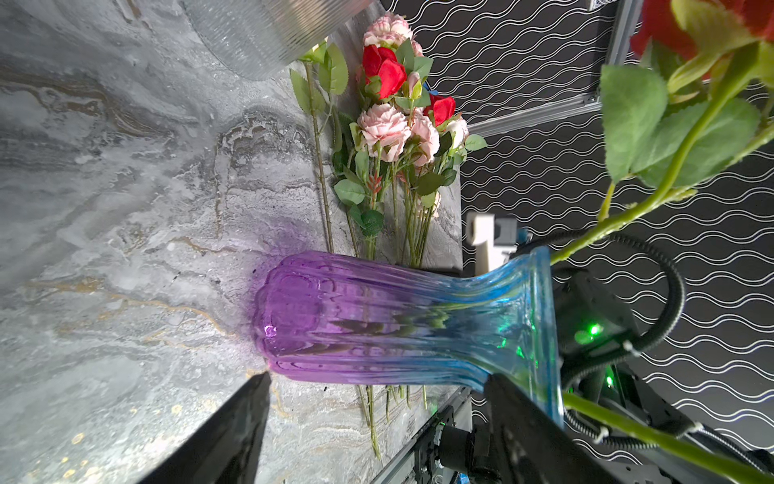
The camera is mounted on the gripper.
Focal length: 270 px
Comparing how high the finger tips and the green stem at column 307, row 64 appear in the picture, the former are lower.
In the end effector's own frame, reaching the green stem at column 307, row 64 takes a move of 79 mm to the left, 103 mm up and 295 mm forward.
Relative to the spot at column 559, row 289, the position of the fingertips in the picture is lower.
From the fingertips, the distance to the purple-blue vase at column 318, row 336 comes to 118 mm.
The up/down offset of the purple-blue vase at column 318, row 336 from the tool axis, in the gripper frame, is 70 mm down.
